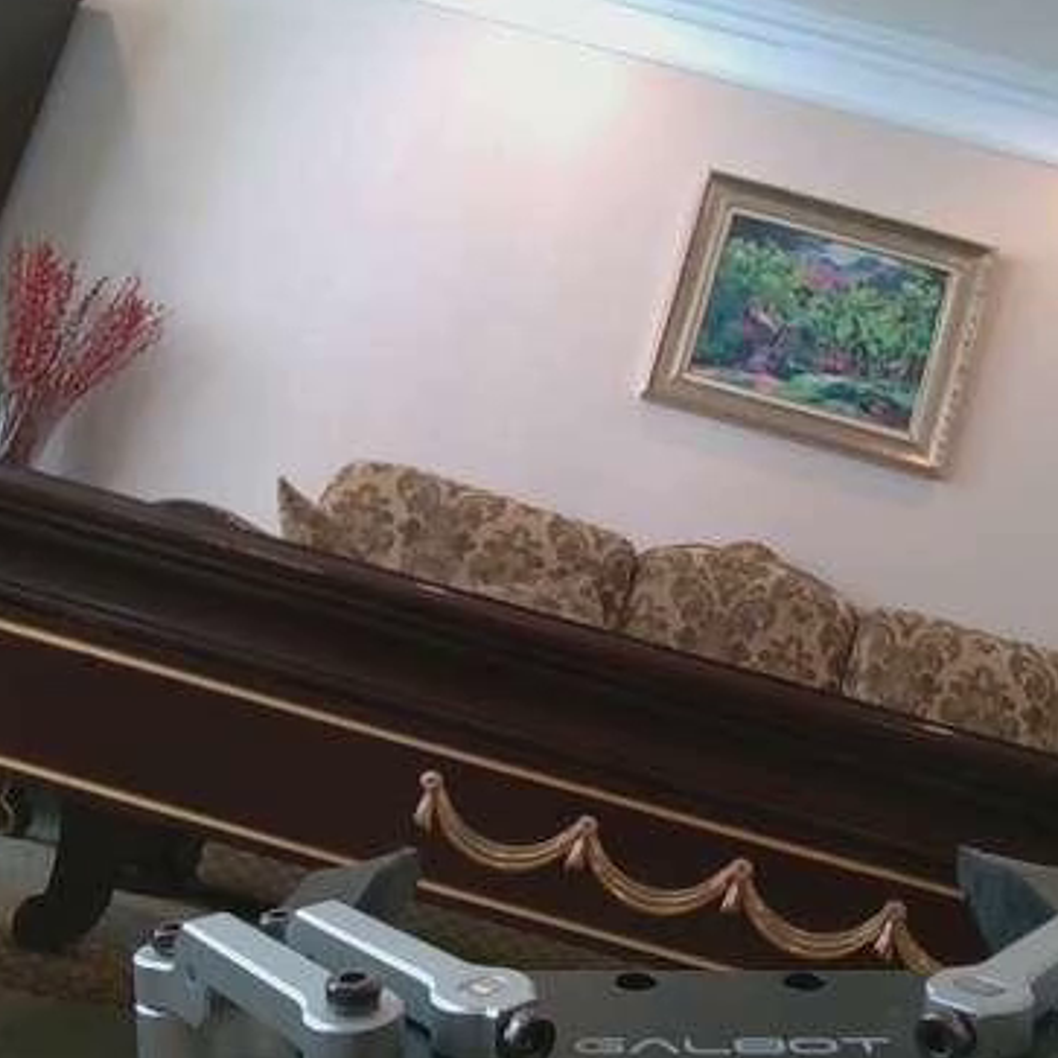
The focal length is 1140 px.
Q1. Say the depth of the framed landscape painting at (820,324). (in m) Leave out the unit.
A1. 2.98

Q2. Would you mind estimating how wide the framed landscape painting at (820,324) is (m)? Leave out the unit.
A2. 0.78

